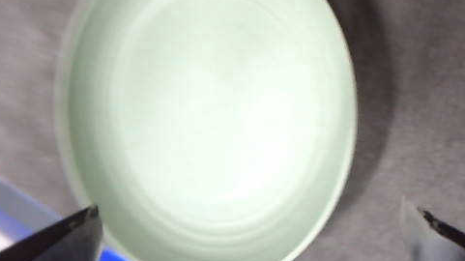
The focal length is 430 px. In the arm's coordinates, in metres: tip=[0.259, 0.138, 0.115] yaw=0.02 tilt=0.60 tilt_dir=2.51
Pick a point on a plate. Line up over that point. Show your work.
Plate: at (211, 101)
Spot straight below the gripper: (338, 184)
Error right in the image: about -0.087 m
Error up in the image: about 0.042 m
Image right, in the arm's axes = (cos(yaw), sin(yaw)) = (cos(0.02), sin(0.02)) = (1.000, 0.020)
Image up, in the arm's axes = (-sin(yaw), cos(yaw)) = (-0.020, 1.000)
Move = error right * image right + error up * image up = -0.087 * (1.000, 0.020) + 0.042 * (-0.020, 1.000) = (-0.088, 0.040) m
Goal = tip + move = (0.259, 0.138) + (-0.088, 0.040) = (0.171, 0.178) m
Distance to move = sqrt((-0.088)^2 + 0.040^2) = 0.097 m
Lined up before the move (within 0.02 m)? 0.097 >= 0.02, so no
